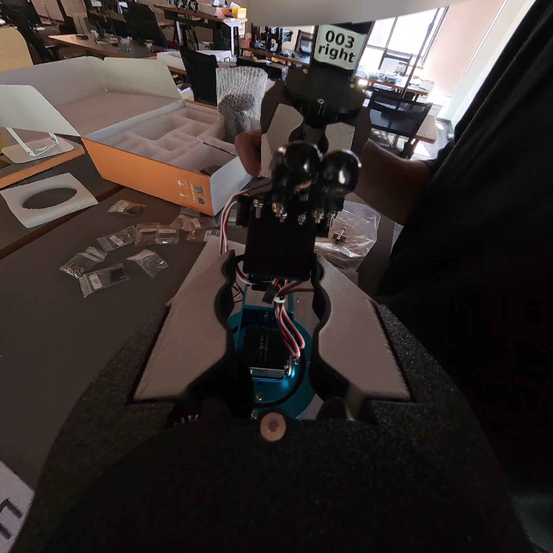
<question>So how far away from us is the point at (139, 367) in this picture? [cm] Digits only.</question>
<answer>7</answer>
<question>So how far away from us is the point at (350, 356) in this picture? [cm] Digits only.</question>
<answer>7</answer>
<question>So how far away from us is the point at (366, 84) in this picture? [cm] Digits only.</question>
<answer>318</answer>
